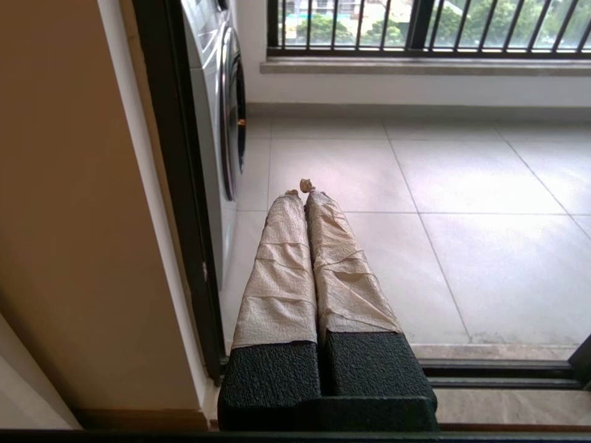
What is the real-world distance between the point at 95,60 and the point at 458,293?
1213 mm

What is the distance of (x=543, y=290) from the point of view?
1.305m

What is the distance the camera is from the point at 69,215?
1.546 feet

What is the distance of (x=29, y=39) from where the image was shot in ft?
1.152

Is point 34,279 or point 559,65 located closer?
point 34,279

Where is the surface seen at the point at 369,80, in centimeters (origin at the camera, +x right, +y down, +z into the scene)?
(35.2, -67.5, 195.5)

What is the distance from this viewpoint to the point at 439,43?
1962 mm

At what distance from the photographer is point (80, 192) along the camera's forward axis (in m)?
0.456

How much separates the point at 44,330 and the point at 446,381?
92.5cm

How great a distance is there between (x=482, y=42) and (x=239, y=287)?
1.650 meters

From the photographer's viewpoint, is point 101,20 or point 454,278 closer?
point 101,20

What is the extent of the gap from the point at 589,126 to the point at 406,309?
1595mm

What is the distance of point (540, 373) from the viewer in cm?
107.0

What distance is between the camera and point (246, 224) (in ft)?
4.858

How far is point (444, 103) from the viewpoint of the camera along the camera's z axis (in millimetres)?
2042

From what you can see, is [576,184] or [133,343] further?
[576,184]

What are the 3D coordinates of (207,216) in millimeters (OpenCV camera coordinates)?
(-143, -7, 640)

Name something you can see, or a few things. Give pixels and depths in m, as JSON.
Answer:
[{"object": "door track", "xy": [489, 373], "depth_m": 1.064}]
